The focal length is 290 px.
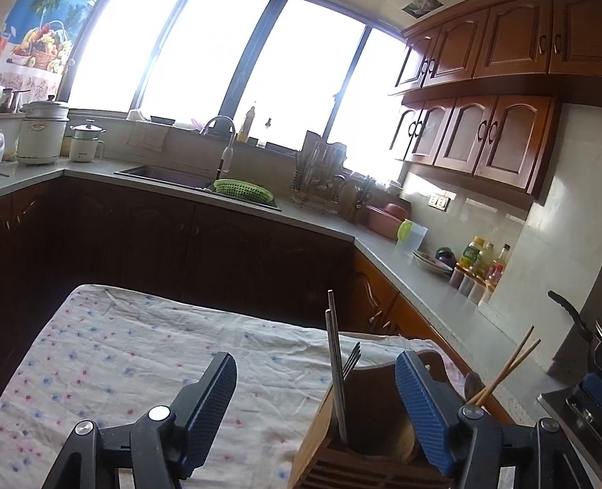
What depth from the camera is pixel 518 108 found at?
0.841 meters

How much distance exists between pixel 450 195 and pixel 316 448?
1820mm

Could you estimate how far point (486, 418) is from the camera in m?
0.058

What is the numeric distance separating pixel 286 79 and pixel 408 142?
977mm

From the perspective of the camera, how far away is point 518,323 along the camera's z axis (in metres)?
0.736

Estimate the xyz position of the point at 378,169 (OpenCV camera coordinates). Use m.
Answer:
(0.607, -0.606, 2.173)

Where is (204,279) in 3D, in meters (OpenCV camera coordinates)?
(-0.472, 0.160, 1.332)

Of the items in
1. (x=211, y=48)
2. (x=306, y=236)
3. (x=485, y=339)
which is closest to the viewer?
(x=485, y=339)

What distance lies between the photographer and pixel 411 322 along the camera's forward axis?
81.0cm

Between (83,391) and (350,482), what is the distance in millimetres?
320

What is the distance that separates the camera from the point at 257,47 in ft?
5.623

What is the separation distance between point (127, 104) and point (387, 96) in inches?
76.58

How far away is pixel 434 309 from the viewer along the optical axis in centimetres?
74.4

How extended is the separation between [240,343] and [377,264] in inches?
30.69

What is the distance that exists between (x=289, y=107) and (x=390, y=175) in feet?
3.173

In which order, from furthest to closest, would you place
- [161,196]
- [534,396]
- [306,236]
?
[306,236] > [161,196] > [534,396]

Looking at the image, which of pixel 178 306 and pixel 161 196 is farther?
pixel 161 196

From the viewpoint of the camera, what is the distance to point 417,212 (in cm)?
198.8

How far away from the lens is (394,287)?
0.959m

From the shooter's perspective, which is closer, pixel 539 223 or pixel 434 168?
pixel 539 223

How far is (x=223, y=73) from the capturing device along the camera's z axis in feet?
5.774

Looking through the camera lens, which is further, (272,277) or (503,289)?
(272,277)

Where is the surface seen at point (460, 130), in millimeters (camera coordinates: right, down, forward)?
(797, -615, 1218)
